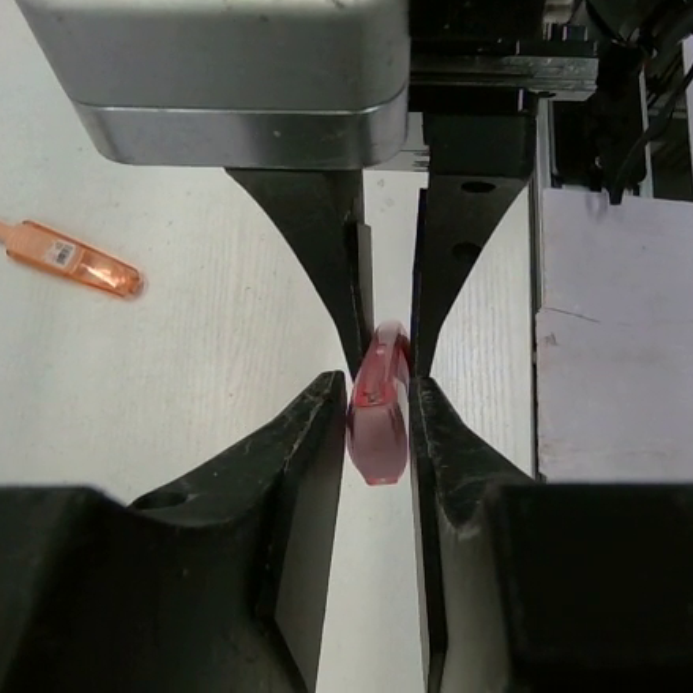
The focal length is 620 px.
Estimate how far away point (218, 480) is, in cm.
8.4
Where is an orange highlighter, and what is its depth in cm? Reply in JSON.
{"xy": [33, 243], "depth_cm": 39.1}
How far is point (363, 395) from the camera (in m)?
0.152
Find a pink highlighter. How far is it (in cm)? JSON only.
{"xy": [376, 412], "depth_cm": 14.7}
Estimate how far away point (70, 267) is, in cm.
39.1
